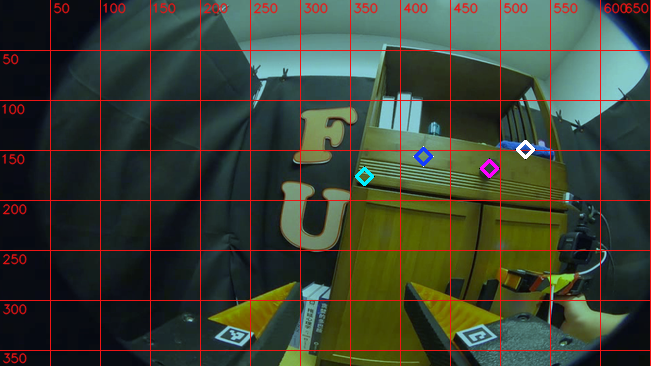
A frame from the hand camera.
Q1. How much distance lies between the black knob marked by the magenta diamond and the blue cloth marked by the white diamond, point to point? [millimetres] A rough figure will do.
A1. About 195 mm.

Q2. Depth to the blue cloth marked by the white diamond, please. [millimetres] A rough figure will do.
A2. About 377 mm.

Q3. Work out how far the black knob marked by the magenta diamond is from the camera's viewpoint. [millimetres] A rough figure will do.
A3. About 354 mm.

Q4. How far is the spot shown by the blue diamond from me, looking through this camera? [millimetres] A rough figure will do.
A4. About 431 mm.

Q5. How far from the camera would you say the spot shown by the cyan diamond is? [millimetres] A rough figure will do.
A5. About 450 mm.

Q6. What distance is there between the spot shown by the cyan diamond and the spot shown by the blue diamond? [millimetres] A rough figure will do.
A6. About 140 mm.

